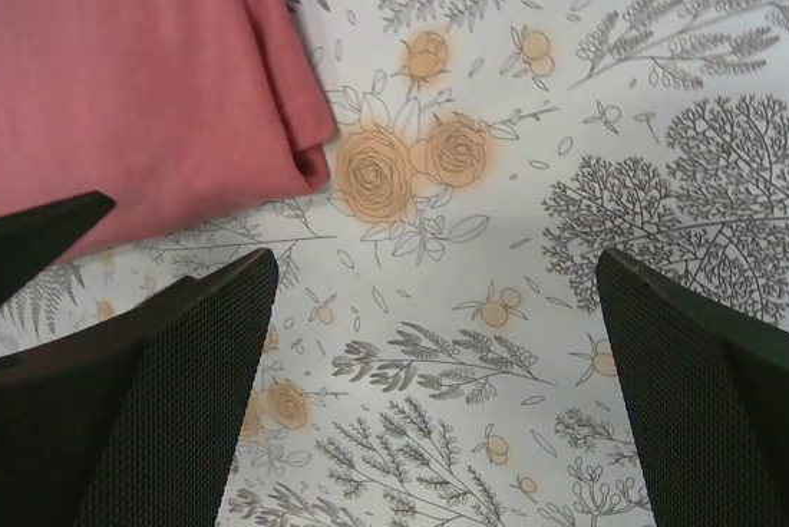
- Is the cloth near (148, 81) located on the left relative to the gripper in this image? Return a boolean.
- True
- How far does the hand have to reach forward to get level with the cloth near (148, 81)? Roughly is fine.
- About 13 cm
